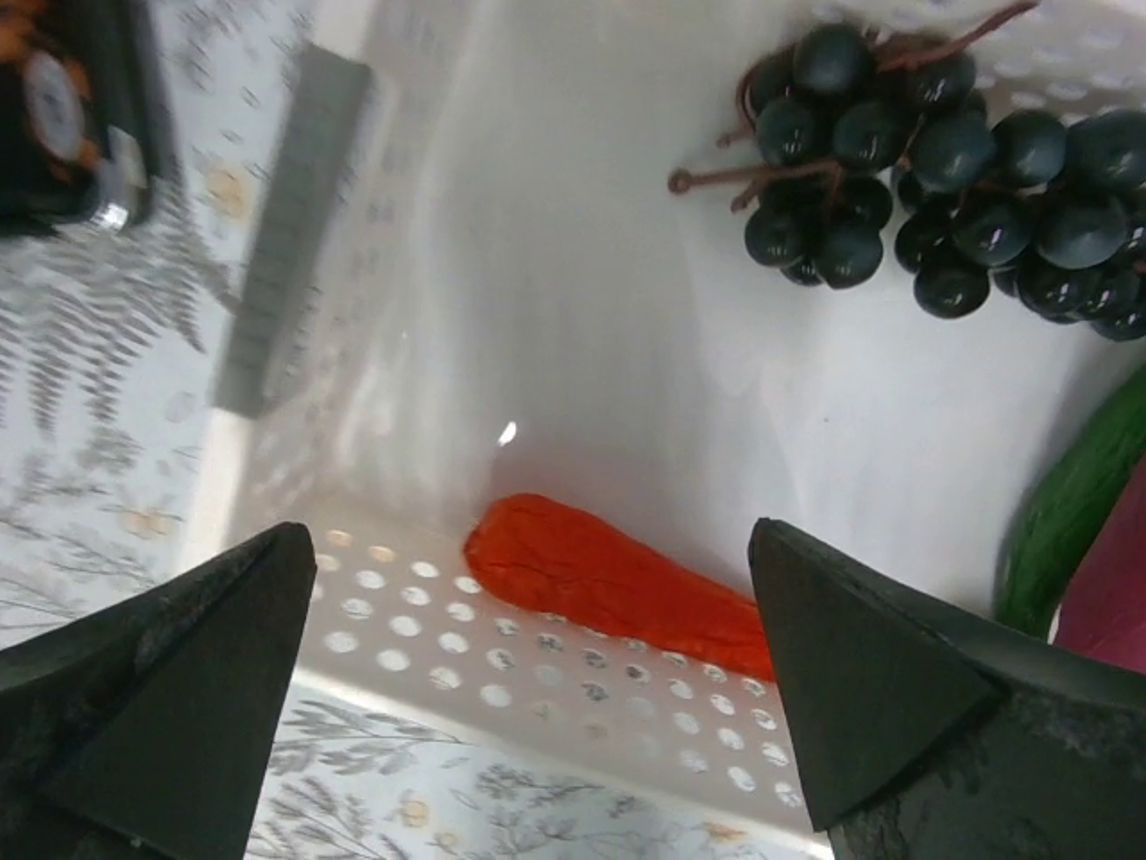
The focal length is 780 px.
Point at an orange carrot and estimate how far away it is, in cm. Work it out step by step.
Pixel: (555, 563)
Opposite edges: (611, 633), (641, 543)
Span in pixels = sqrt((641 - 611)^2 + (633 - 543)^2) = 95 px
True span ≈ 3.0 cm
Depth = focal length * true span / span in pixels = 780 * 3.0 / 95 = 24.6 cm
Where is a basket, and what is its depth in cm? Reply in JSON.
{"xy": [555, 348], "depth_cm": 24.9}
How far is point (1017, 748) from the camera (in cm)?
6.6
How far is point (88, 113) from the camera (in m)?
0.20
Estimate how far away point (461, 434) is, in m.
0.26
